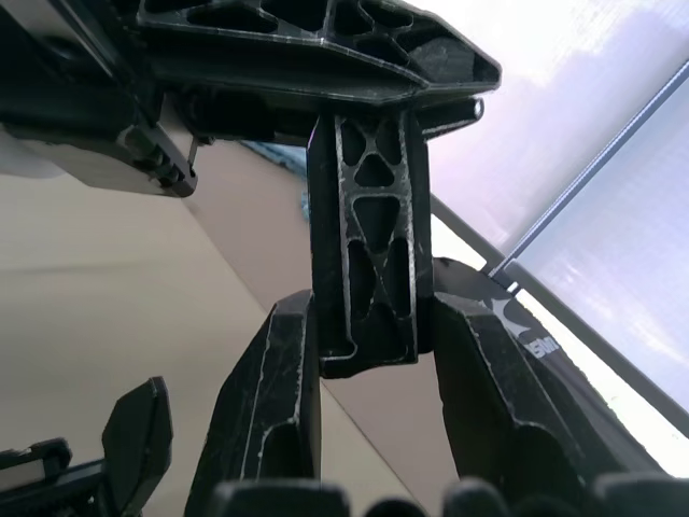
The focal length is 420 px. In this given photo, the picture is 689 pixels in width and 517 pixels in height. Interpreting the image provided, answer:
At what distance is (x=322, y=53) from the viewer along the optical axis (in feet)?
0.266

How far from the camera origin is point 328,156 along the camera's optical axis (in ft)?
0.312

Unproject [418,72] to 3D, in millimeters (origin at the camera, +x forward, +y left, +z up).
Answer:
(90, -15, 39)

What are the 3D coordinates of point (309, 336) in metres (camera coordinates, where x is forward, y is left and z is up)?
(0.076, 0.007, -0.014)

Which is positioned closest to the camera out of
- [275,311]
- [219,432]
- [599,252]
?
[219,432]

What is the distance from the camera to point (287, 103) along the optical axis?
0.093 m

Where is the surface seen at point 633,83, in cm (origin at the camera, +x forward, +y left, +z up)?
(73.8, -50.6, 30.4)

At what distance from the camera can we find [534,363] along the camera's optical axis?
68 mm

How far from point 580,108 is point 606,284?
0.327 m

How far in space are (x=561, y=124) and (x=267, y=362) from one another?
0.875m

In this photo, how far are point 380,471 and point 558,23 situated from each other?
0.849 meters

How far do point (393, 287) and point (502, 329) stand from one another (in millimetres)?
27

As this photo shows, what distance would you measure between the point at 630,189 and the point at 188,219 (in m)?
0.729

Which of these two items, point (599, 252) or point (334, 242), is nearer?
point (334, 242)

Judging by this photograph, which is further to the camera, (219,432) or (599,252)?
(599,252)

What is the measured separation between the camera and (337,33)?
8.3 centimetres

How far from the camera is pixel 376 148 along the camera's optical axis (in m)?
0.095

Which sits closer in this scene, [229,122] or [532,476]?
[532,476]

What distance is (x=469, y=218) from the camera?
0.854 m

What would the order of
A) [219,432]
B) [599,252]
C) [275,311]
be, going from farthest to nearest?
[599,252] → [275,311] → [219,432]

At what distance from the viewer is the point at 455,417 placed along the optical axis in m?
0.080

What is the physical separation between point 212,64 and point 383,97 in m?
0.035

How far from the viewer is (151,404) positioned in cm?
12.3
